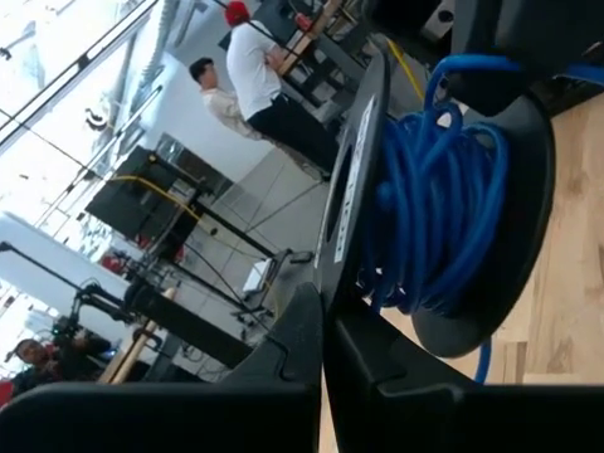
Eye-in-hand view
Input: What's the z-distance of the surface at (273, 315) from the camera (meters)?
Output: The depth is 2.932 m.
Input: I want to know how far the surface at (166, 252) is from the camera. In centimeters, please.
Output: 284.5 cm.
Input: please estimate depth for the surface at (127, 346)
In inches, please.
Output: The depth is 92.8 in.
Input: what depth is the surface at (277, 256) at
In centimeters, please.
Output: Maybe 323.0 cm.
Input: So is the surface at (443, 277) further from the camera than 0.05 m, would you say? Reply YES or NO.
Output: YES.
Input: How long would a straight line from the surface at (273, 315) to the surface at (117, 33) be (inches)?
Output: Straight line: 112.3 in.
